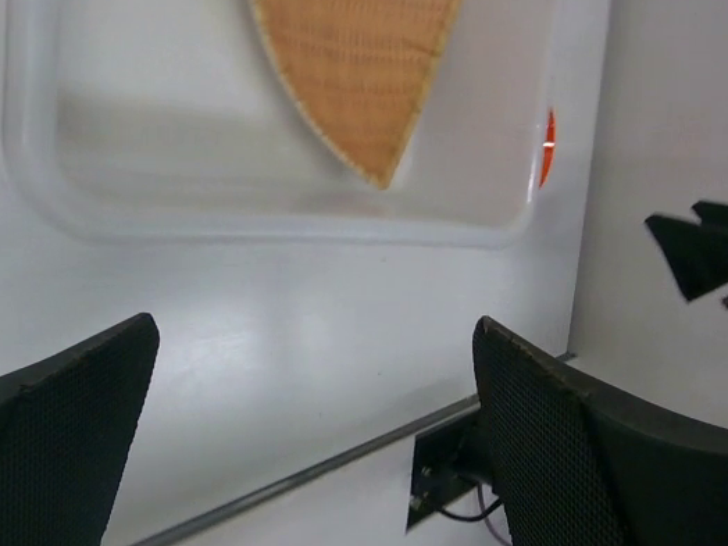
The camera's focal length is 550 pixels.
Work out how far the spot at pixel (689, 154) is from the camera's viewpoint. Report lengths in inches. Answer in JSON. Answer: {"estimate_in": 28.9}
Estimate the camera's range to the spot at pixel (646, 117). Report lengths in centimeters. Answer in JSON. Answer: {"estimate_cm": 76.4}
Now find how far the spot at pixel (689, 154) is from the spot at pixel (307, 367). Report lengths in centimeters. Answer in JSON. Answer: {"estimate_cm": 58.7}
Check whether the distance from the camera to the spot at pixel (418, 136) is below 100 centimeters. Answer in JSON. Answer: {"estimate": true}
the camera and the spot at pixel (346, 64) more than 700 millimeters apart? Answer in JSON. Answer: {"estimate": false}
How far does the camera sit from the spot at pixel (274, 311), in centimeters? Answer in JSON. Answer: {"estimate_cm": 46.3}
